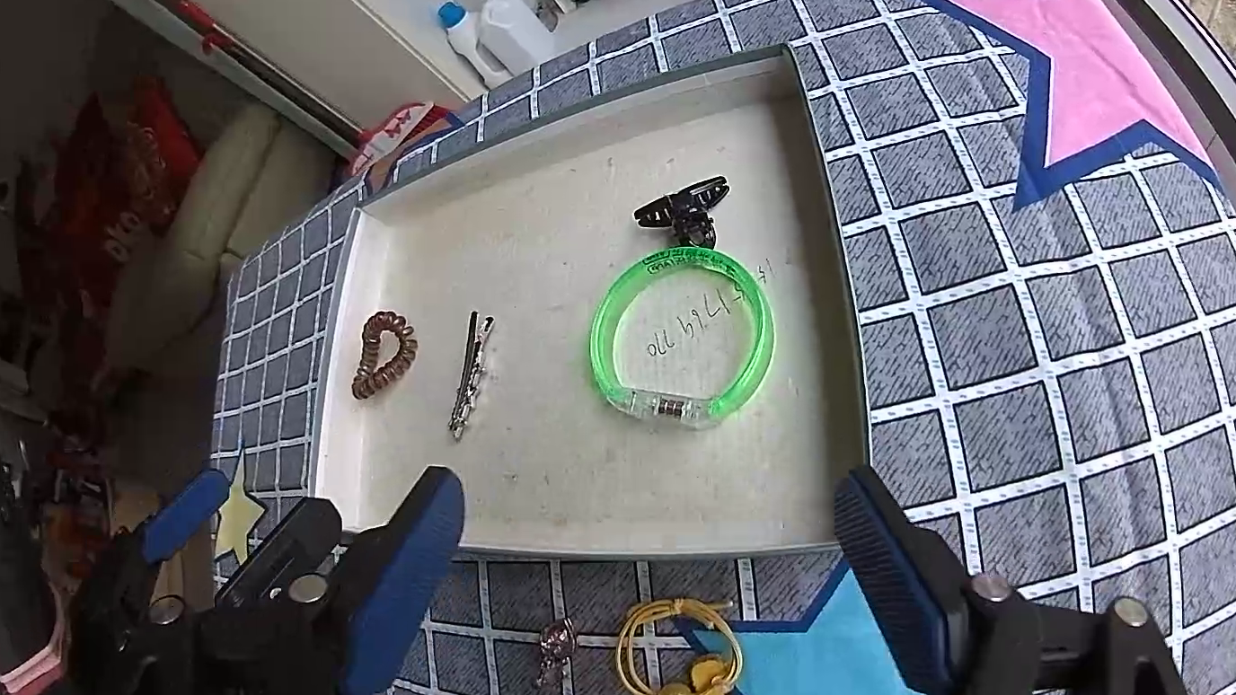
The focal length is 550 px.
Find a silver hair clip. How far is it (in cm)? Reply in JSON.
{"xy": [472, 371], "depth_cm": 26.9}
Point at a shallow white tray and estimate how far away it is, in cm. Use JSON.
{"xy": [338, 347], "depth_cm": 30.5}
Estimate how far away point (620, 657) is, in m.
0.196
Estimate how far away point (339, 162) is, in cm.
128.4
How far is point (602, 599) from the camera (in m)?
0.216
